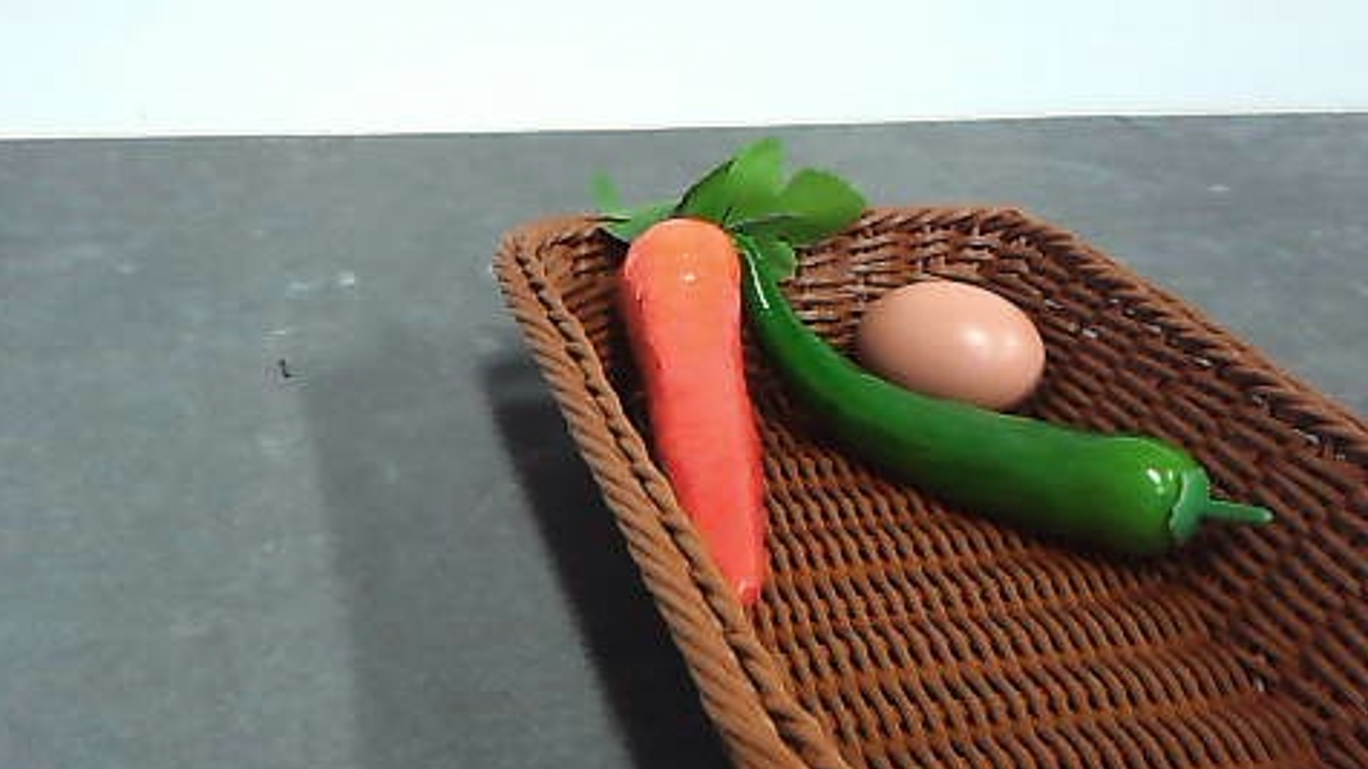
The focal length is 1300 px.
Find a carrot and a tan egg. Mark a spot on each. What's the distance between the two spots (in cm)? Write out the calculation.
Carrot: pixel (681, 277), depth ≈ 39.1 cm
Tan egg: pixel (957, 341), depth ≈ 41.2 cm
Difference across the image ≈ 9.1 cm
Depth difference = 41.2 - 39.1 = 2.1 cm
Straight-line distance = sqrt(difference across the image^2 + depth difference^2) = sqrt(9.1^2 + 2.1^2) = 9.3 cm
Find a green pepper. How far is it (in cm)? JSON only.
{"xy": [1130, 493], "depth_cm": 34.3}
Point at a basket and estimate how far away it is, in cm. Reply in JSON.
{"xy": [1041, 767], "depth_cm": 29.6}
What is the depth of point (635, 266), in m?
0.401
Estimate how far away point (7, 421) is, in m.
0.434
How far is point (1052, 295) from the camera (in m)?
0.433
